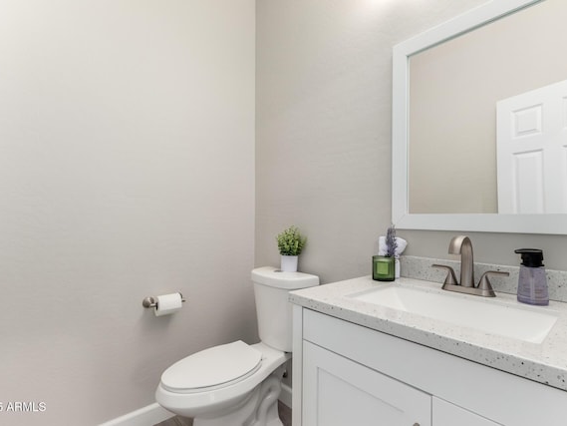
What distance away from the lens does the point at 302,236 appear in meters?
1.66

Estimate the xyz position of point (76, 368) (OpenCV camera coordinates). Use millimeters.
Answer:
(-957, 719, 1403)

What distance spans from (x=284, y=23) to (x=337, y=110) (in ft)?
2.54

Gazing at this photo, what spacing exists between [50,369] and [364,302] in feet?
4.65

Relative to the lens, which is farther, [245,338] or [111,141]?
[245,338]

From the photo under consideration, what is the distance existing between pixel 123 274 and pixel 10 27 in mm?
1167

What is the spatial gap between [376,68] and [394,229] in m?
0.73

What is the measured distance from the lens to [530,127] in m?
0.91

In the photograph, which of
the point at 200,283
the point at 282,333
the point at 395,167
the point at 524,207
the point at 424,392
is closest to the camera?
the point at 424,392

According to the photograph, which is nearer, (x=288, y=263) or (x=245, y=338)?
(x=288, y=263)

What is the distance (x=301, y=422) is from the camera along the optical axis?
3.16ft

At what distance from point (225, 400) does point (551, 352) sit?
107 centimetres

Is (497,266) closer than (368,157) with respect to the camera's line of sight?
Yes

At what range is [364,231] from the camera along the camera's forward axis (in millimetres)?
1353

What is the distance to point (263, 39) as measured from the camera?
199 centimetres

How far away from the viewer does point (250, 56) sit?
2052 mm

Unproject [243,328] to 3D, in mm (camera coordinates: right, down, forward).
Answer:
(-260, 761, 1955)

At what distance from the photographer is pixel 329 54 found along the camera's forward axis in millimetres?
1531

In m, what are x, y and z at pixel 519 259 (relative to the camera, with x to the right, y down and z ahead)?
(0.75, 0.15, 0.91)

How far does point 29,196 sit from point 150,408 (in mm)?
1206

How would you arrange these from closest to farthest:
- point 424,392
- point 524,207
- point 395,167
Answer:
point 424,392, point 524,207, point 395,167

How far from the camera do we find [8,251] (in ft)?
4.17

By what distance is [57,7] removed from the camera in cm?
138
